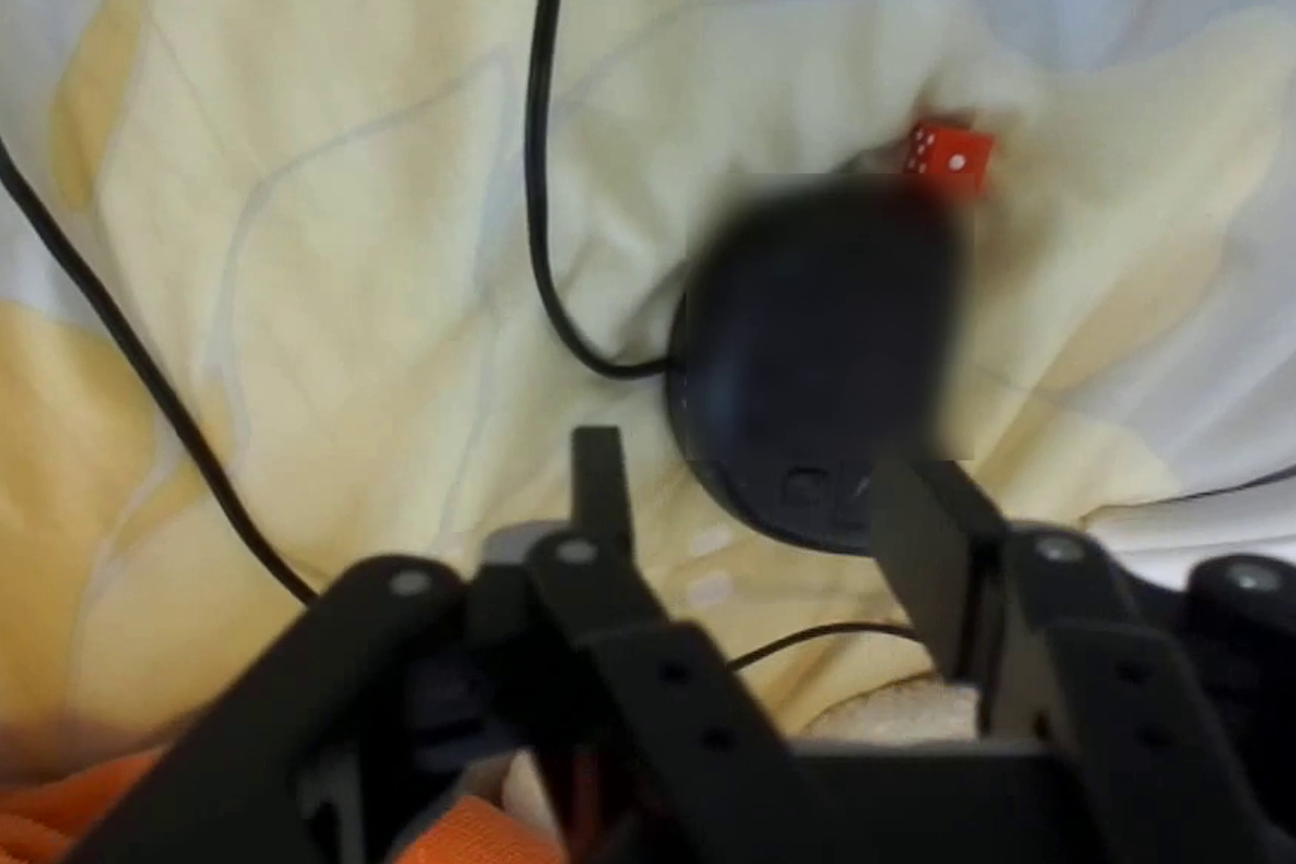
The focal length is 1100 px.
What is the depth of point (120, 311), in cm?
28.0
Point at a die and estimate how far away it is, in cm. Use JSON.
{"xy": [949, 159], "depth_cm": 27.6}
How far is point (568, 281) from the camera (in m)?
0.282
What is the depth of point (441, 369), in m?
0.291
